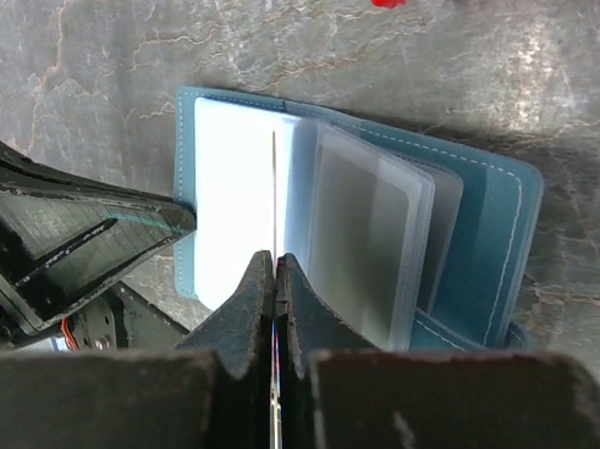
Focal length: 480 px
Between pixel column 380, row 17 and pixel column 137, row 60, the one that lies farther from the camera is pixel column 137, row 60.
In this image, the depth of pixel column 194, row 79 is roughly twenty-two centimetres.
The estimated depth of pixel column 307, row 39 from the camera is seventeen centimetres.
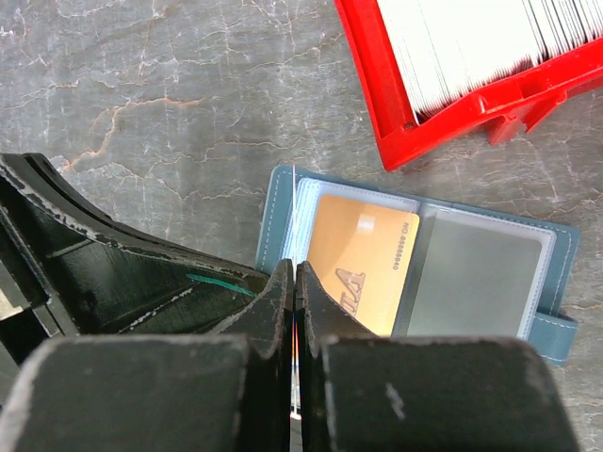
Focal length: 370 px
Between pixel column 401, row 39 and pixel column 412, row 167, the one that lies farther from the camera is pixel column 412, row 167.
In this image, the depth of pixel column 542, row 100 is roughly twelve centimetres.
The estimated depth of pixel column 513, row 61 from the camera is fourteen centimetres.
